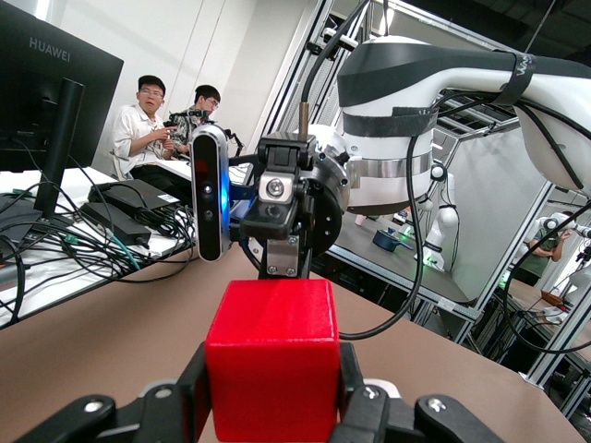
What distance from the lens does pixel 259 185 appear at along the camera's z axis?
0.21 metres

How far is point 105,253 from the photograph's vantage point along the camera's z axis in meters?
0.79

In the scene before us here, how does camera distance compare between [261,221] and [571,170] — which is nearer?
[261,221]

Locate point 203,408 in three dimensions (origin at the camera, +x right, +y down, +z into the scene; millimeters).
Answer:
(-36, 69, 134)

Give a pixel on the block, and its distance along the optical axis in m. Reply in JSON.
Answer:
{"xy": [272, 361], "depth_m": 0.119}

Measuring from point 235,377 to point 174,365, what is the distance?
1.740 feet

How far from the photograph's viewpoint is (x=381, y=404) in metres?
0.11

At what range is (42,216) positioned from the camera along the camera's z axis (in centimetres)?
79.2

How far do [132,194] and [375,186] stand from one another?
3.092 feet

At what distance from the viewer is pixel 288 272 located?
10.36 inches

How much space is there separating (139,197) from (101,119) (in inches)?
9.58

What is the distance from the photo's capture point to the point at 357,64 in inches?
13.66

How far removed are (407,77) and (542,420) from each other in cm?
107.3

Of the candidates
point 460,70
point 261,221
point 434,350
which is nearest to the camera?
point 261,221

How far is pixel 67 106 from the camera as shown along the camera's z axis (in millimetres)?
754

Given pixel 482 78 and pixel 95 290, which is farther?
pixel 95 290

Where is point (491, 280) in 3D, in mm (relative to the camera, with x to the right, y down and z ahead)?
(993, 281, 1828)

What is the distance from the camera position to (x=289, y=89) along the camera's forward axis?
1.19 meters
